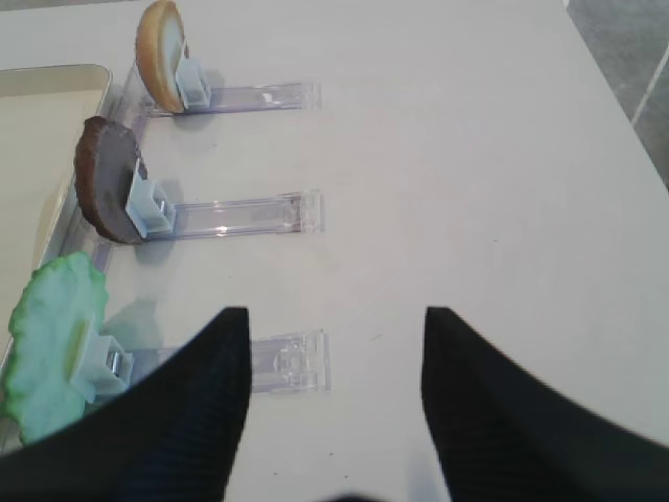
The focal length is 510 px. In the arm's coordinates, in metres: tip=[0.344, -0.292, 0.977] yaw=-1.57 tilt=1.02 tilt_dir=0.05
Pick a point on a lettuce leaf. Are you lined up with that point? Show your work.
Lettuce leaf: at (52, 339)
Where the gripper would land if lowered straight down: (361, 496)
Gap right in the picture ≈ -0.156 m
Gap up in the picture ≈ 0.062 m
Picture right, in the arm's axes = (cos(yaw), sin(yaw)) = (cos(-1.57), sin(-1.57)) = (0.001, -1.000)
Picture up, in the arm's axes = (-sin(yaw), cos(yaw)) = (1.000, 0.001)
Move = gap right · picture right + gap up · picture up = -0.156 · (0.001, -1.000) + 0.062 · (1.000, 0.001) = (0.062, 0.156) m
New position = tip + move = (0.344, -0.292) + (0.062, 0.156) = (0.406, -0.136) m
Length of the move = √(0.062² + 0.156²) = 0.168 m
Lined up (within 0.02 m)? 0.168 ≥ 0.02, so no
